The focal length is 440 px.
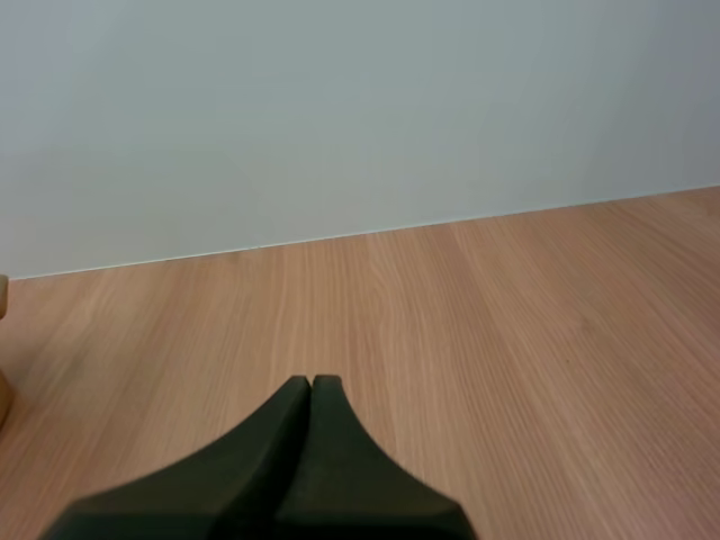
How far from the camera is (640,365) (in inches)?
10.56

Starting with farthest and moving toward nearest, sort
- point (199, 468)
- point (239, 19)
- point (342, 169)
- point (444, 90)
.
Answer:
point (342, 169), point (444, 90), point (239, 19), point (199, 468)

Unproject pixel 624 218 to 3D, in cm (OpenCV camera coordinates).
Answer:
(24.7, -5.3, 40.8)

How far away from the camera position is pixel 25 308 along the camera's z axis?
1.310 feet

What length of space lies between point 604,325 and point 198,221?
0.355 meters

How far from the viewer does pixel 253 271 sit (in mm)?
408

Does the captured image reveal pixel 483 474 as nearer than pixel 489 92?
Yes

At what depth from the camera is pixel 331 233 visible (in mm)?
437

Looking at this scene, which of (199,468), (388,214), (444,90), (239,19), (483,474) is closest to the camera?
(199,468)

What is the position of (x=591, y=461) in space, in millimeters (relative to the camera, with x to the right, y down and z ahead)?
(118, 97, 222)

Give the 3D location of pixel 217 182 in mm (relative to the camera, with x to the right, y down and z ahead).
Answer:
(-131, -83, 393)

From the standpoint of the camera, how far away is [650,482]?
0.691 ft

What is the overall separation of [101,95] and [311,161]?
0.563ft

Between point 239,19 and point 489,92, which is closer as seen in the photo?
point 239,19

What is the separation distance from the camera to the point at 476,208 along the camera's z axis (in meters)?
0.432

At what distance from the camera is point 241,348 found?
0.323m

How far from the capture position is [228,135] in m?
0.368

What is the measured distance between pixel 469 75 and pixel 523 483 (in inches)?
11.87

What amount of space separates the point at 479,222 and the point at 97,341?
0.358m

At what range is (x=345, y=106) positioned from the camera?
361 millimetres

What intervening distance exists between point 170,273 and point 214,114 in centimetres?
16.0

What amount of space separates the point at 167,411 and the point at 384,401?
0.464 ft

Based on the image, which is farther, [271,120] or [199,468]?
[271,120]
